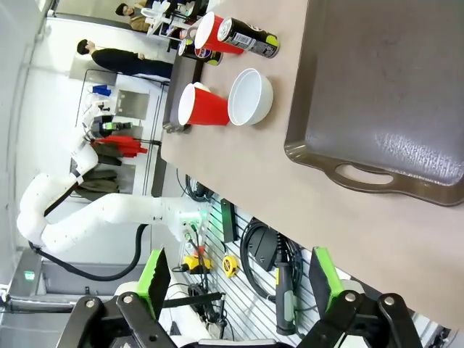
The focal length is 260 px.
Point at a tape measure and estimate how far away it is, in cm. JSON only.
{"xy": [230, 267], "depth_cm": 81.1}
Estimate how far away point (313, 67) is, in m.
0.39
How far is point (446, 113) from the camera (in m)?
0.21
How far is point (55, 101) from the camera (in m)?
3.30
